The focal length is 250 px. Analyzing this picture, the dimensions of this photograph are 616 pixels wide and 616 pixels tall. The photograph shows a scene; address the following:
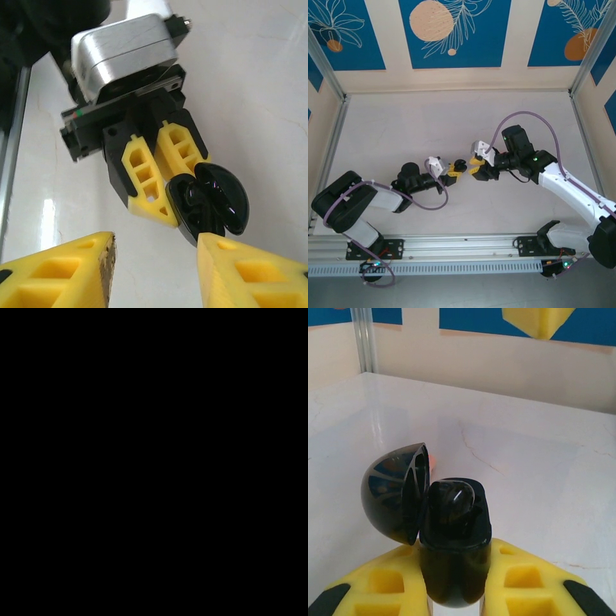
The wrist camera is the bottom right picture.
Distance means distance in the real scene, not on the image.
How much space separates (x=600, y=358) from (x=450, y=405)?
0.349 m

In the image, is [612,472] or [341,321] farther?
[341,321]

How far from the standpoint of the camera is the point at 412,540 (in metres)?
0.065

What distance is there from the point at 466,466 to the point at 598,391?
1.404ft

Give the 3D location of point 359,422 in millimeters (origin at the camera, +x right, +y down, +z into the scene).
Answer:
(-188, -72, 455)

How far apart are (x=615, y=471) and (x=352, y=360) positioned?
0.709m

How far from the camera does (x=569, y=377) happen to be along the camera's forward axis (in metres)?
0.602

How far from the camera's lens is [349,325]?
0.675 m

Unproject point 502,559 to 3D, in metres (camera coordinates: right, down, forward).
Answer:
(0.012, 0.028, 0.072)

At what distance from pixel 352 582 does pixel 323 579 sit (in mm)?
185

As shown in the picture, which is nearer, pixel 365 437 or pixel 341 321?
pixel 365 437

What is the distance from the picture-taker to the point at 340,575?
21.3 centimetres

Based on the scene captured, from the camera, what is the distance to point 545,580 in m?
0.064

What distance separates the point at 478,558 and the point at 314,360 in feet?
2.314

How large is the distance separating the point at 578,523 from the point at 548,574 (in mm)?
244

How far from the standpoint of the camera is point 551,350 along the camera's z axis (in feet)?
1.925

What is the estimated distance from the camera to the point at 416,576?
6.5 centimetres

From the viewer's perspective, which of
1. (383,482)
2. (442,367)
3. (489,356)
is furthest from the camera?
(442,367)

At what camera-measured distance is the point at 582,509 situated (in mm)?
301

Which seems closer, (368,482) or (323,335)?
(368,482)

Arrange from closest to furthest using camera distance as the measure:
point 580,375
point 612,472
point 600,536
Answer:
1. point 600,536
2. point 612,472
3. point 580,375

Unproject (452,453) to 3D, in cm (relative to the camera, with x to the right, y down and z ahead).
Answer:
(-1.4, -1.3, 38.5)

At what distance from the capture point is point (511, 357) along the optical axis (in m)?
0.623
